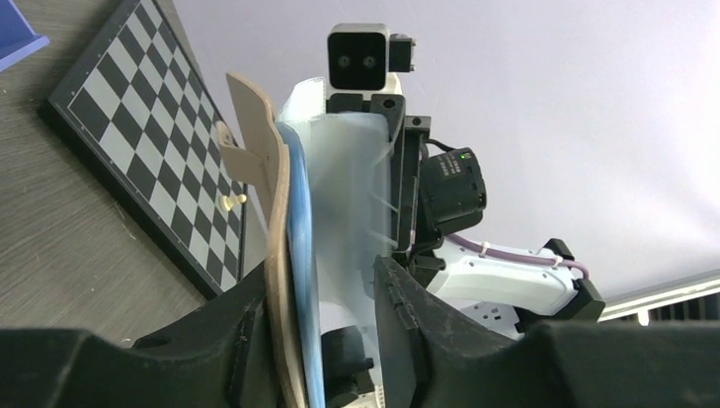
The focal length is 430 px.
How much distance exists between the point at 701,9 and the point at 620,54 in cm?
13.9

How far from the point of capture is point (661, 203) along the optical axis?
2.775 ft

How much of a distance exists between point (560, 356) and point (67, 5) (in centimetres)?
49.6

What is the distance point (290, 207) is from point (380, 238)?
0.05 metres

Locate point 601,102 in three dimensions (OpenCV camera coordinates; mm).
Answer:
(429, -181, 778)

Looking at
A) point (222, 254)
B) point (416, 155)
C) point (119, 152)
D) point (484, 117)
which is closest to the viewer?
point (416, 155)

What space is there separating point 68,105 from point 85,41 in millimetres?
120

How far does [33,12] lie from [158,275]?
0.811 ft

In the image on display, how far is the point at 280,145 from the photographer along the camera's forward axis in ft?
0.45

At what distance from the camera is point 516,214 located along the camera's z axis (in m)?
0.84

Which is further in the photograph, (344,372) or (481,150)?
(481,150)

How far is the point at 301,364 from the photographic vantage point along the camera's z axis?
117 mm

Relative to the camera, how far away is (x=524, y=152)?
798 millimetres

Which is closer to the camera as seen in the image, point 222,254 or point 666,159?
point 222,254

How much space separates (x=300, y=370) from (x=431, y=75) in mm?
697

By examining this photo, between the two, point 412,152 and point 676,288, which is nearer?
point 412,152

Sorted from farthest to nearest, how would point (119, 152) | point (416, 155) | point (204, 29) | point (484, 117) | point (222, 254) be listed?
point (484, 117)
point (204, 29)
point (222, 254)
point (119, 152)
point (416, 155)

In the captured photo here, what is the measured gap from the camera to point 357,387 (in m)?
0.53

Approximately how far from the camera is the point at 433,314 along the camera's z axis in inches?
3.50

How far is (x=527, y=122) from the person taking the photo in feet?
2.57

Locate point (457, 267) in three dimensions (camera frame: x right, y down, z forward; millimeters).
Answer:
(95, 62, 424)

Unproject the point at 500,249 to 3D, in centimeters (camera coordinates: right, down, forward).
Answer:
(15.0, 4.9, 46.6)

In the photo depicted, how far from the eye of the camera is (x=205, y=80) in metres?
0.72
